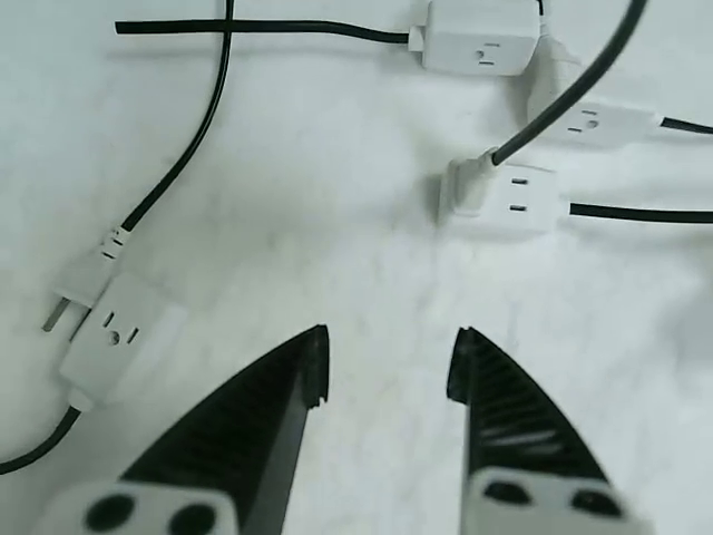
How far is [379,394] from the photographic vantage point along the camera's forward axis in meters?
0.221

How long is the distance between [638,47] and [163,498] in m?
0.279

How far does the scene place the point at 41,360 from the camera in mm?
221

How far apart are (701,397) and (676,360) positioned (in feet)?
0.062

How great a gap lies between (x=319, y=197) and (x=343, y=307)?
0.052 m

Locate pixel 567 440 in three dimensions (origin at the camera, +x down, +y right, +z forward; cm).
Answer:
(3.1, 3.7, 8.7)

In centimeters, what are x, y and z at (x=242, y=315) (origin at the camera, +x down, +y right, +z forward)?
(2.5, -4.8, 22.6)

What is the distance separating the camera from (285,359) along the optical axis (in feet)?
0.384

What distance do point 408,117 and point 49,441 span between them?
212 mm

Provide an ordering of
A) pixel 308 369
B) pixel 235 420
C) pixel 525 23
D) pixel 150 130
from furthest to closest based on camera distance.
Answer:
pixel 150 130 > pixel 525 23 > pixel 308 369 > pixel 235 420

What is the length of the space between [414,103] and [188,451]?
0.198 metres

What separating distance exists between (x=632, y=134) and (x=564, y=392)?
0.118 metres

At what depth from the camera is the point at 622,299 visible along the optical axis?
22.8 cm

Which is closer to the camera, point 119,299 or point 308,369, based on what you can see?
point 308,369

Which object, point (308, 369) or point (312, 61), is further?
point (312, 61)

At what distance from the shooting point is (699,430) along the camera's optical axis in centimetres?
22.0

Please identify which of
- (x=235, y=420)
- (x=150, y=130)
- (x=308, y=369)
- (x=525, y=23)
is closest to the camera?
(x=235, y=420)

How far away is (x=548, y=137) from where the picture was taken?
0.238 metres

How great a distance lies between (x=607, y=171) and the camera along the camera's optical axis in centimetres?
23.8

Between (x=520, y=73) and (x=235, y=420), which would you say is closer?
(x=235, y=420)

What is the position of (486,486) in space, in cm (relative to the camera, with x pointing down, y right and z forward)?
(3.4, 2.0, 7.6)

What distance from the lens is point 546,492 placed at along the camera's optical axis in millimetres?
74

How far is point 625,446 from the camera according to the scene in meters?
0.219
